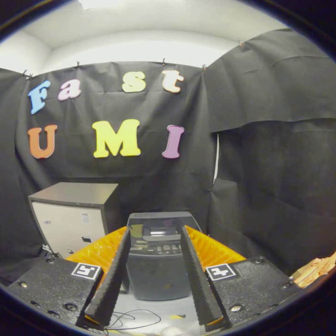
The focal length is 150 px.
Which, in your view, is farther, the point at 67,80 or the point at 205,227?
the point at 205,227

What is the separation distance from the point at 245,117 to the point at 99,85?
0.535 m

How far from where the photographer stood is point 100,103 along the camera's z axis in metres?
0.416

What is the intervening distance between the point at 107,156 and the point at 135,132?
126mm

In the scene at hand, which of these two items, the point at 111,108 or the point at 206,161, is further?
the point at 206,161

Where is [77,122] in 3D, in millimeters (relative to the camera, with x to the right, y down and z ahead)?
(-286, -169, 408)

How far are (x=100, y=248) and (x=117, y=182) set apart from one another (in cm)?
40.5

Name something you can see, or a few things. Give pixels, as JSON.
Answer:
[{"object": "dark washing machine", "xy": [157, 261]}, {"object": "grey cabinet", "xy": [73, 219]}]

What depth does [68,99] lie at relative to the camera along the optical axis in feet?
1.275

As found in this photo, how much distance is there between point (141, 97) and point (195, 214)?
1.685ft

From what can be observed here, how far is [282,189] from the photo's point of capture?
47.2 centimetres

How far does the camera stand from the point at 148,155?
487mm

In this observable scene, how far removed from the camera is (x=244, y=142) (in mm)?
521

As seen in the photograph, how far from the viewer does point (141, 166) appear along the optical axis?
0.490 metres

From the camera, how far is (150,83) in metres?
0.439

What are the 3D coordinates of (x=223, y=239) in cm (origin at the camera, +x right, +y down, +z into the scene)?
(23.8, 33.8, 54.4)

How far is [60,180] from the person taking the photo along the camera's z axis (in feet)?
1.425
